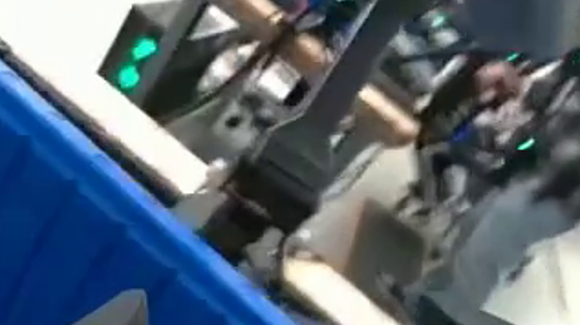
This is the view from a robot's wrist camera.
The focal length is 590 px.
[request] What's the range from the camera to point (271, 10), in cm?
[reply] about 151.7cm
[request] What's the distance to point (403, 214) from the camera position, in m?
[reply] about 3.490m
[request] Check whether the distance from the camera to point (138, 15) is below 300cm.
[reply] yes
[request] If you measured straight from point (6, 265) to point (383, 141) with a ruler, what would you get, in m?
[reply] about 1.309m
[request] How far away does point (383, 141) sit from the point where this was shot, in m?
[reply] about 1.540m
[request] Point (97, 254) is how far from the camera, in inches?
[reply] about 10.8in
